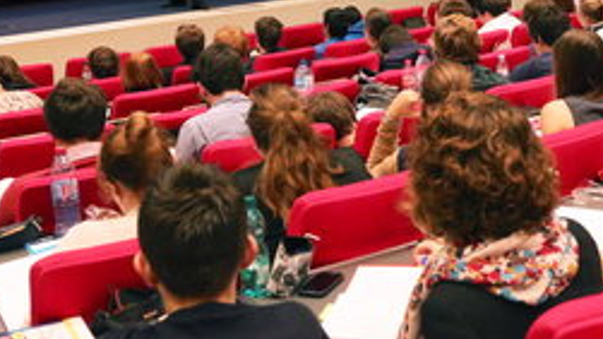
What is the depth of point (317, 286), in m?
2.770
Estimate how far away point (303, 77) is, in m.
6.285
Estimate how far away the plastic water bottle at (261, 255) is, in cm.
277.3
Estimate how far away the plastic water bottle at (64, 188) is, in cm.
369.3
